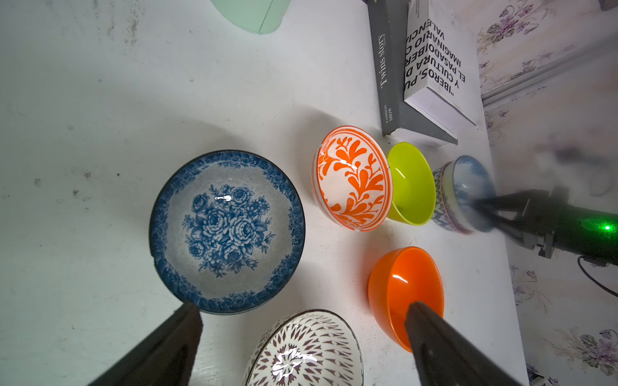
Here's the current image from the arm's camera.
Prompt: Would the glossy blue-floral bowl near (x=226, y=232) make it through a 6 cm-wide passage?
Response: no

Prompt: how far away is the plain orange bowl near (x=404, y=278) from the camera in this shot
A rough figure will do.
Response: about 31 cm

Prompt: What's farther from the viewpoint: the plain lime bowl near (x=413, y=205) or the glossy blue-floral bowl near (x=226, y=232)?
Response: the plain lime bowl

